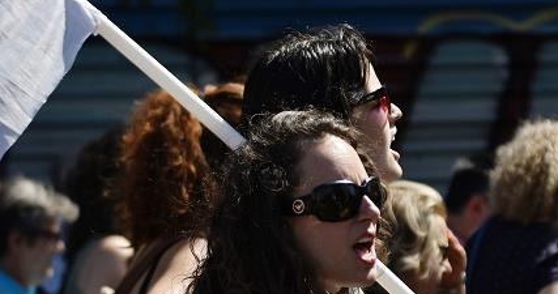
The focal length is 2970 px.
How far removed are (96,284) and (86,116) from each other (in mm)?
7274

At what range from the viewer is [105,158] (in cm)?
984

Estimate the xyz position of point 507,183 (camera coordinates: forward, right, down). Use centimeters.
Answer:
(929, 72, 11)

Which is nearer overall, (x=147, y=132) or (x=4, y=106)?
(x=4, y=106)

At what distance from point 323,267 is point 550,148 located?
4.58 metres

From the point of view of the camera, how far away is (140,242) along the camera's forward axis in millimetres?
6751

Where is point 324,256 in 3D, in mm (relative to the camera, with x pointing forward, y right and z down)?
(4743, 73, 176)

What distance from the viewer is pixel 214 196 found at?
5.07 metres

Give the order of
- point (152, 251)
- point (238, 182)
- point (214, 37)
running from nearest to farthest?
point (238, 182), point (152, 251), point (214, 37)

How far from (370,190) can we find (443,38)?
12028 millimetres

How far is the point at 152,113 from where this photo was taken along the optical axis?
699 cm

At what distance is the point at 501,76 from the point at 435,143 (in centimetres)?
55

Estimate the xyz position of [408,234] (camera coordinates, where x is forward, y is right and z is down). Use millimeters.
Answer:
(7621, 333, 225)

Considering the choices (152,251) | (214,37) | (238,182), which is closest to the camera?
(238,182)

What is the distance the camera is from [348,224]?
187 inches

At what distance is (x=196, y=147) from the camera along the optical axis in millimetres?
6753

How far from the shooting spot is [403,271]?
24.4 ft

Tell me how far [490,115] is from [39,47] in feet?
38.4

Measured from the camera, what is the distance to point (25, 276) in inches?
417

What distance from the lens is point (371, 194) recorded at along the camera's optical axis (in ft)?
16.0

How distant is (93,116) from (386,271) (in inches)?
459

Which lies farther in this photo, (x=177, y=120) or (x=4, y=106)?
(x=177, y=120)
